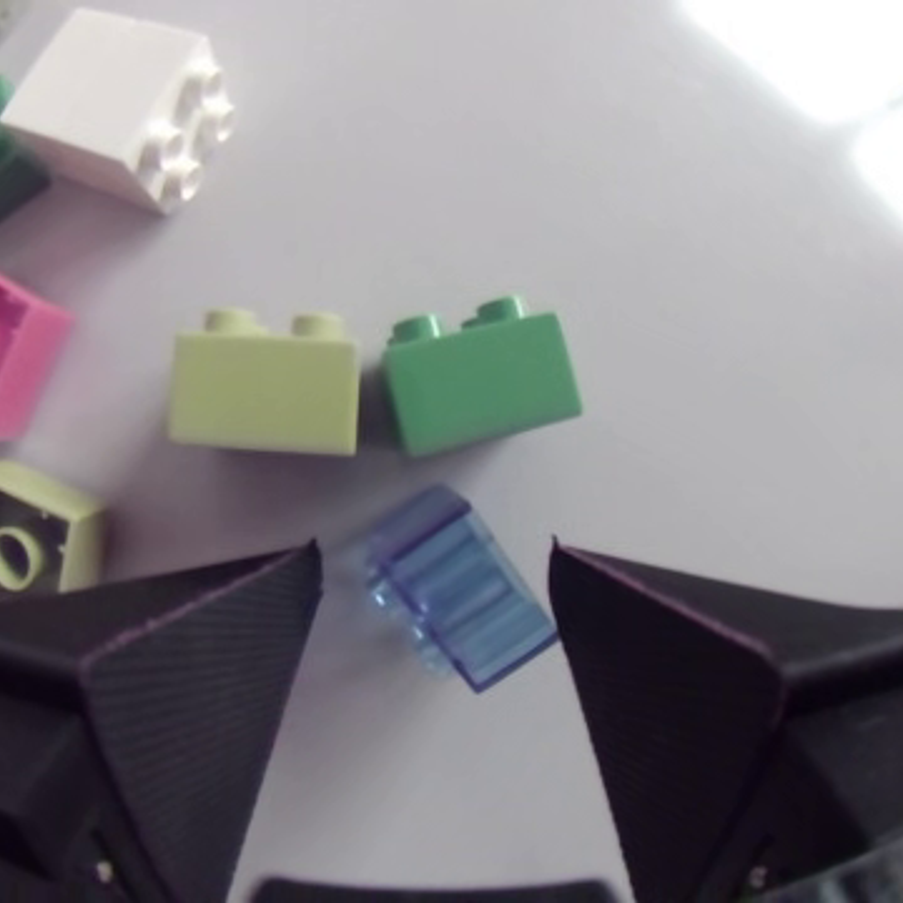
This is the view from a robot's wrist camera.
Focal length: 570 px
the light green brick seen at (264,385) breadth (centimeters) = 2
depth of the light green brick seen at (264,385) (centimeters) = 9
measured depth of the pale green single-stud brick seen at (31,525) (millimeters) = 93
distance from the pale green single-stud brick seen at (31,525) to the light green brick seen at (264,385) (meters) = 0.06
